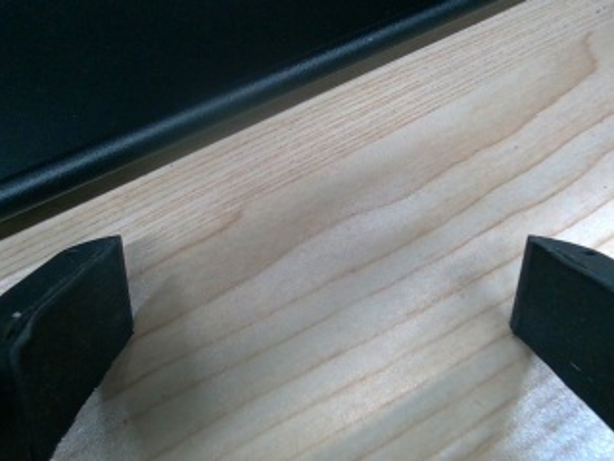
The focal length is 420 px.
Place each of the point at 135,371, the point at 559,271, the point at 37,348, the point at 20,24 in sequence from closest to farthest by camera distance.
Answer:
the point at 37,348 < the point at 559,271 < the point at 135,371 < the point at 20,24

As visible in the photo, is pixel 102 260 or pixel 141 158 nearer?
pixel 102 260

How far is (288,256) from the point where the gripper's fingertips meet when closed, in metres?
0.010

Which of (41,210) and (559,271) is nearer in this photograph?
(559,271)

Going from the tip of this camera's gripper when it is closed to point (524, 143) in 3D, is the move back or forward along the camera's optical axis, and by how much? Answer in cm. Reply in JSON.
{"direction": "forward", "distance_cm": 2.7}

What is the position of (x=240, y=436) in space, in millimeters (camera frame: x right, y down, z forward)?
(-16, 51, 101)

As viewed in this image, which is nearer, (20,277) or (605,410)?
(605,410)

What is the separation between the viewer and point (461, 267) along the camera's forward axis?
0.122 meters

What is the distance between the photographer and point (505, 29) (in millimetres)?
161

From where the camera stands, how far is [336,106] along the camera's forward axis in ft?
0.468

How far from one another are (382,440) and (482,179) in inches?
3.27

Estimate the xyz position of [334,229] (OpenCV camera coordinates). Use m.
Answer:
(0.008, 0.000, 0.124)

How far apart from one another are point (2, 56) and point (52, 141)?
0.126 ft

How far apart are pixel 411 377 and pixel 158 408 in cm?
6.5

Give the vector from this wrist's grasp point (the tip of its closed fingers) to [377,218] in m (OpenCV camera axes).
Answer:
(0.019, -0.011, 0.013)

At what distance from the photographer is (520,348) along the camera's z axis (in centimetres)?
11.5

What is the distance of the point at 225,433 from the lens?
0.101 meters

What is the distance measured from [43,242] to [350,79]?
113mm

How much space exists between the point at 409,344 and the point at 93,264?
0.081 metres

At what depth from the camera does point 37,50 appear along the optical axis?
126mm

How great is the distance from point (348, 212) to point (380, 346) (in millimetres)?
40

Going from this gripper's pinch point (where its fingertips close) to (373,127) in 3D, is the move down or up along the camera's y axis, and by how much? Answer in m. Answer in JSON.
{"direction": "up", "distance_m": 0.042}

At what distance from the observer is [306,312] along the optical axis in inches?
4.50

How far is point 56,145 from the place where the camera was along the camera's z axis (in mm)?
114

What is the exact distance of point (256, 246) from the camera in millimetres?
121

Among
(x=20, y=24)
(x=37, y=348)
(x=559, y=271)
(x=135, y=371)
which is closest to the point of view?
(x=37, y=348)

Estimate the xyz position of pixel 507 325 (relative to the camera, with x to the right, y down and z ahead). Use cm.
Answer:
(5.5, 2.6, 11.7)
